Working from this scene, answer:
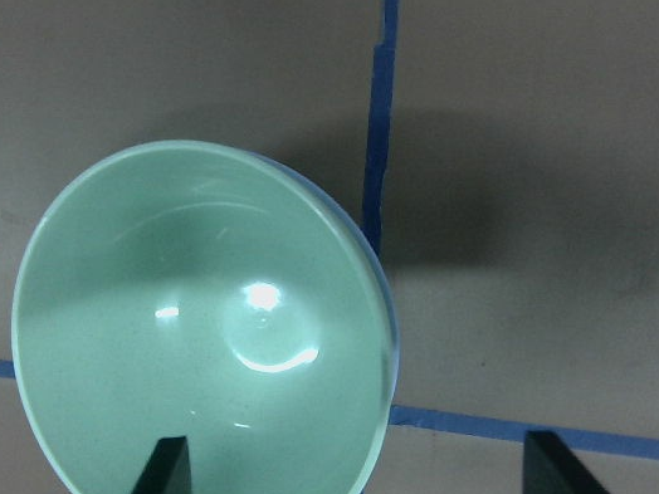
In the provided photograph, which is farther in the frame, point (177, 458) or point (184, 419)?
point (184, 419)

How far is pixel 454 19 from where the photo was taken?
27.2cm

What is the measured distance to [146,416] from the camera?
0.27 m

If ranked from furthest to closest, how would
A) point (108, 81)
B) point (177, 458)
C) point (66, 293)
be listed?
point (108, 81), point (66, 293), point (177, 458)

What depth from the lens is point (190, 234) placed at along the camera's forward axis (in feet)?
0.91

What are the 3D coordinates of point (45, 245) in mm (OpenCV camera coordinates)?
(-111, 0, 225)

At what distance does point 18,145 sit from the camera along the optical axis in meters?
0.30

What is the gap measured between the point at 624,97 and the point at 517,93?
0.05m

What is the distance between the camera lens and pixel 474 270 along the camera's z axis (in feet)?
0.94

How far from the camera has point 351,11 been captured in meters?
0.28

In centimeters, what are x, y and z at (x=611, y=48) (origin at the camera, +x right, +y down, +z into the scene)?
(12.7, -8.9, 26.6)

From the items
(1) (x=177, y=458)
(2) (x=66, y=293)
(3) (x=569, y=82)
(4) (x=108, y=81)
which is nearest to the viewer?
(1) (x=177, y=458)

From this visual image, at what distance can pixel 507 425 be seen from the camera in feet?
0.96

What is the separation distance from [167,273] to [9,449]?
6.05 inches

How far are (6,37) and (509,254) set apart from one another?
0.917 ft

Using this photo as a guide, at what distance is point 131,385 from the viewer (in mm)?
270

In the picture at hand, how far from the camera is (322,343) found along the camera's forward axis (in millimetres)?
284

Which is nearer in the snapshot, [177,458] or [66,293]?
[177,458]

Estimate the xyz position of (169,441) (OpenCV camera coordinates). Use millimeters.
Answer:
(-39, 48, 142)

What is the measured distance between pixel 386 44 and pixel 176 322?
0.559ft

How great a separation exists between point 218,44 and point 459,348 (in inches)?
7.57

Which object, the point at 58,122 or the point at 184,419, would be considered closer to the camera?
the point at 184,419

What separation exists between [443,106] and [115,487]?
0.728 feet
